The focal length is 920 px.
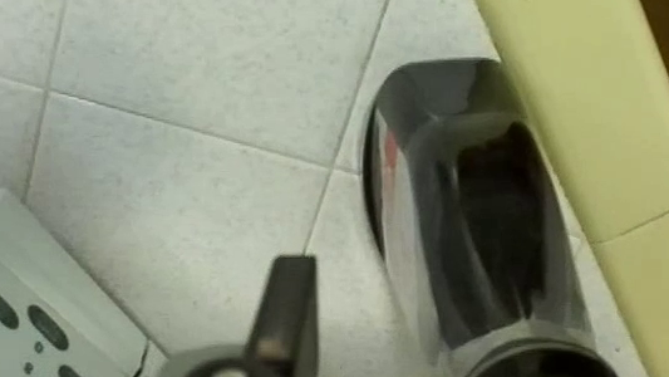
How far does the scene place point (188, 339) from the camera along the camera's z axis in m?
0.385

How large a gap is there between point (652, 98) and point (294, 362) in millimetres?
262

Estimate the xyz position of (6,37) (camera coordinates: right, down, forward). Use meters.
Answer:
(-0.116, -0.054, 0.334)

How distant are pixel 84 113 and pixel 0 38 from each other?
3.8 centimetres

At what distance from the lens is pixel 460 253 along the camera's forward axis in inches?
8.94

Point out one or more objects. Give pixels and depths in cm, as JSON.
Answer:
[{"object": "bottle", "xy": [485, 221], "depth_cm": 23.3}]

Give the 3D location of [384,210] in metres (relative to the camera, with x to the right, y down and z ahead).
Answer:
(0.017, 0.007, 0.310)

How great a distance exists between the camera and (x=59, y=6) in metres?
0.330

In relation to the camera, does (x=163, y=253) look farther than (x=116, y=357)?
Yes

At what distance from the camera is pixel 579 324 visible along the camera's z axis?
0.205m

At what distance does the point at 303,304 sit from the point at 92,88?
0.227 metres

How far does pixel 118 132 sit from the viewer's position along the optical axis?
13.73 inches

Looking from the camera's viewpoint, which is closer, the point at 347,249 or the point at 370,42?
the point at 370,42

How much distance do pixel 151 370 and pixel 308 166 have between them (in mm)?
96

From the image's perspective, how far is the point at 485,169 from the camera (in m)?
0.253

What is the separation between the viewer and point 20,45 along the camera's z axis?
13.18 inches

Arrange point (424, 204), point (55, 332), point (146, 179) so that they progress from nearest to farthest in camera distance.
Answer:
point (424, 204) → point (55, 332) → point (146, 179)

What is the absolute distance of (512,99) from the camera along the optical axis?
289 millimetres
